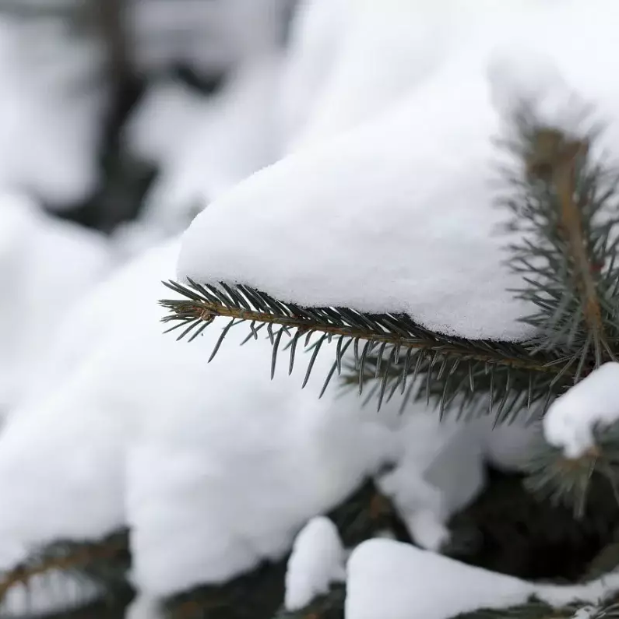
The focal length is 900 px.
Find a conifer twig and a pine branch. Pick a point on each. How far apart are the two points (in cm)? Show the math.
Conifer twig: pixel (68, 562), depth: about 41.3 cm
Pine branch: pixel (371, 348), depth: about 32.5 cm
Offset in the image plane: about 16.6 cm
Depth offset = 41.3 - 32.5 = 8.8 cm
Straight-line distance = sqrt(offset in the image plane^2 + depth offset^2) = sqrt(16.6^2 + 8.8^2) = 18.8 cm
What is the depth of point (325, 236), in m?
0.314
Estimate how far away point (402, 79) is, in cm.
43.2
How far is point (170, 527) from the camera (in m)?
0.405
